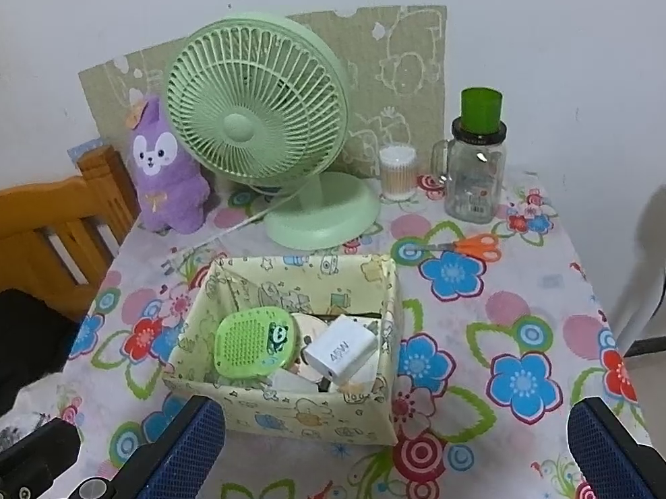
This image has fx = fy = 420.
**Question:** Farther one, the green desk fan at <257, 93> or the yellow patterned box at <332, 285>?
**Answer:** the yellow patterned box

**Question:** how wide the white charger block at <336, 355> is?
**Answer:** 2.4 inches

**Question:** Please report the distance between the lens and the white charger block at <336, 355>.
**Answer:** 15.1 inches

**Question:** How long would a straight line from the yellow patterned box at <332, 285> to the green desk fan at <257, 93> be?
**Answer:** 8.3 inches

